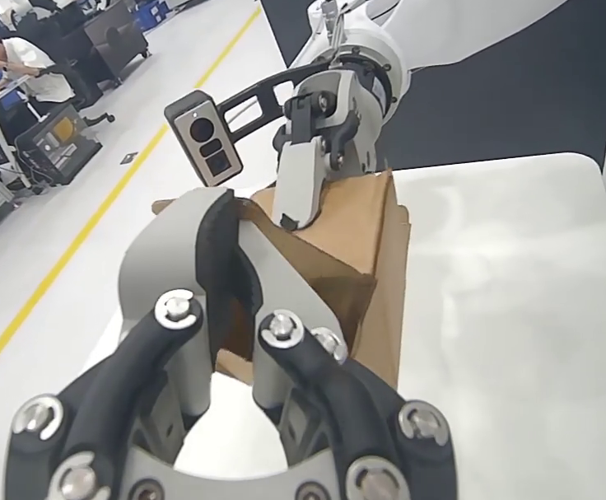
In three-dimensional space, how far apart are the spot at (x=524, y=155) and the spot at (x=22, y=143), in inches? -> 113.2 in
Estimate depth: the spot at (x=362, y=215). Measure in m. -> 0.186 m
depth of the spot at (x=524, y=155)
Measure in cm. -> 113.8 cm
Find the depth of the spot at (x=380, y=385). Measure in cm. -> 8.6 cm
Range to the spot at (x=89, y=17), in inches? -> 138.5 in
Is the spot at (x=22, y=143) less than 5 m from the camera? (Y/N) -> Y
